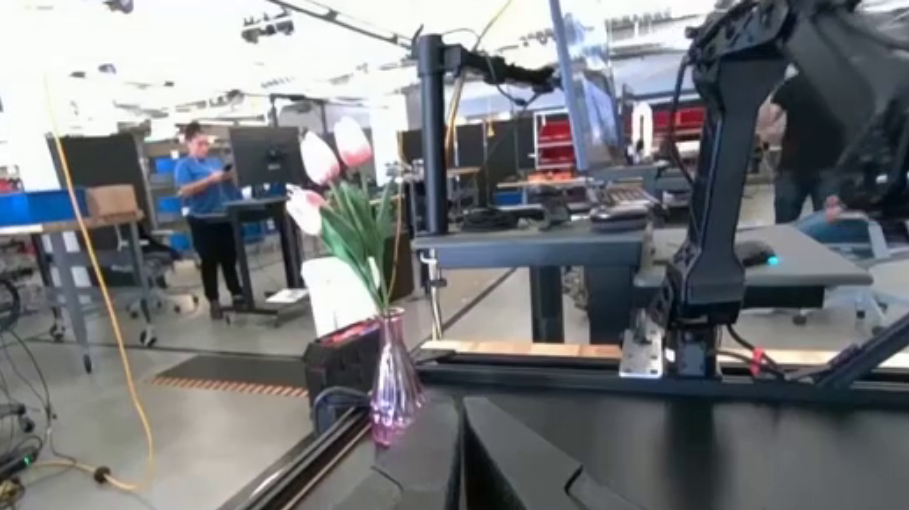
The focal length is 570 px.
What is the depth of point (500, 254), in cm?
110.3
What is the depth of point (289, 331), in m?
4.250
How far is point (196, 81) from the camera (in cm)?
518.8
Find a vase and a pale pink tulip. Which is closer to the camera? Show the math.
Vase: pixel (398, 393), depth ~ 61.6 cm
Pale pink tulip: pixel (320, 164), depth ~ 55.0 cm
Depths: 55.0 < 61.6
Closer to the camera: pale pink tulip
